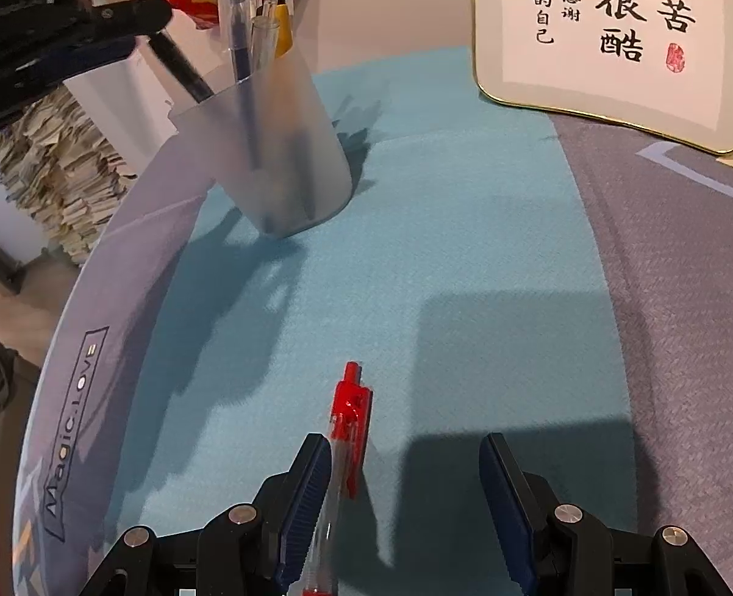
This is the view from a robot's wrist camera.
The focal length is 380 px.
distance to the surface at 241,70 minus distance to the surface at 443,554 ... 3.1 centimeters
farther one between the surface at 511,521 and the surface at 141,427 ... the surface at 141,427
point-to-point distance the surface at 241,70–the surface at 561,385 ... 18.0 centimeters
estimated depth of the surface at 561,385 ... 12.1 centimeters
camera range to the surface at 644,337 ... 11.8 centimeters
direct distance the surface at 141,427–the surface at 443,554 ... 17.1 centimeters
depth at the surface at 478,326 ... 14.5 centimeters
